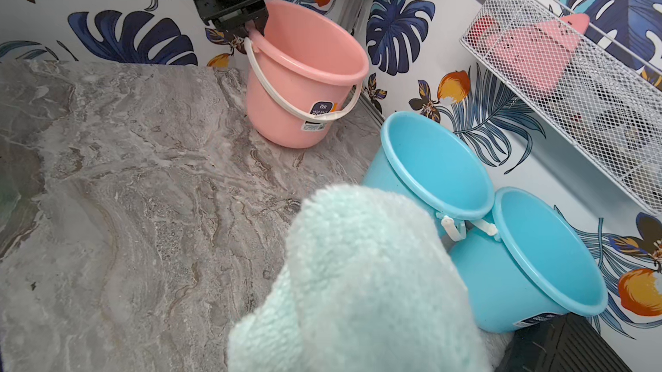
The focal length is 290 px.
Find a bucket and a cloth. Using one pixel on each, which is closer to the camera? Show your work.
Bucket: pixel (290, 60), depth ~ 44.4 cm
Cloth: pixel (371, 279), depth ~ 6.4 cm
Depths: 6.4 < 44.4
Answer: cloth
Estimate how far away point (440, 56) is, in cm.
71.2
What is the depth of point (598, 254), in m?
0.559
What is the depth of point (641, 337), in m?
0.539
